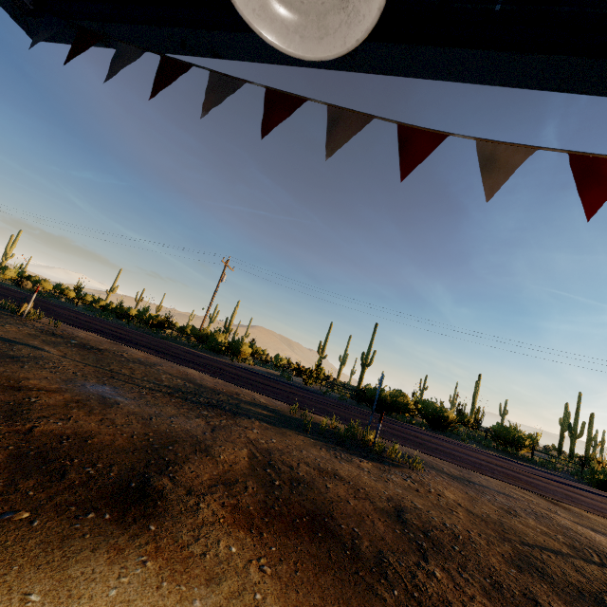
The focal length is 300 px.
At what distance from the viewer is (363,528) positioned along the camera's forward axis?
3.45 meters

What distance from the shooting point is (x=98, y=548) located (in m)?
2.04

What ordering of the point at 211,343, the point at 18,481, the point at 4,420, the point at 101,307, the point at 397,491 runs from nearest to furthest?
the point at 18,481 < the point at 4,420 < the point at 397,491 < the point at 211,343 < the point at 101,307

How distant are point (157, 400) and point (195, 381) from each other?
10.0 feet

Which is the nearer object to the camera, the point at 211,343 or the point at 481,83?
the point at 481,83

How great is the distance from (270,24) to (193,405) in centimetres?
647

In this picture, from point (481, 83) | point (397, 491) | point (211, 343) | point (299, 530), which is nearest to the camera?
point (481, 83)

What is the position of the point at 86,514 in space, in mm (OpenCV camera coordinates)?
(-1662, 1619, 2328)

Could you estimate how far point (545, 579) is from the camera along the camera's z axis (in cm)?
365

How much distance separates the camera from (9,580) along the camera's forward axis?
167 cm

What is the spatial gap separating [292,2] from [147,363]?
9831 mm

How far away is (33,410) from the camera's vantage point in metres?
3.78

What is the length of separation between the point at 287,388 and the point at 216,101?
13.9m

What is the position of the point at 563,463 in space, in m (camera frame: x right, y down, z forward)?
(21.89, 13.44, 25.52)

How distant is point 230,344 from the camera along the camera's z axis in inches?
911

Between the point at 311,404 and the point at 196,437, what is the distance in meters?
7.37

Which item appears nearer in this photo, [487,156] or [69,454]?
[487,156]

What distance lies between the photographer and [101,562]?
6.36 feet

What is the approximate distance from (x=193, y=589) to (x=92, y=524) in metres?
0.92

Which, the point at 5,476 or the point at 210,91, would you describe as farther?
the point at 5,476

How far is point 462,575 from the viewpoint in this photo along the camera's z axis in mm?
3168

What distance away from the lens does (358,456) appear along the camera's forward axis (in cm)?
636

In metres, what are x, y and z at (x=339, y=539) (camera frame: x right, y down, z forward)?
(0.36, 2.40, 3.10)
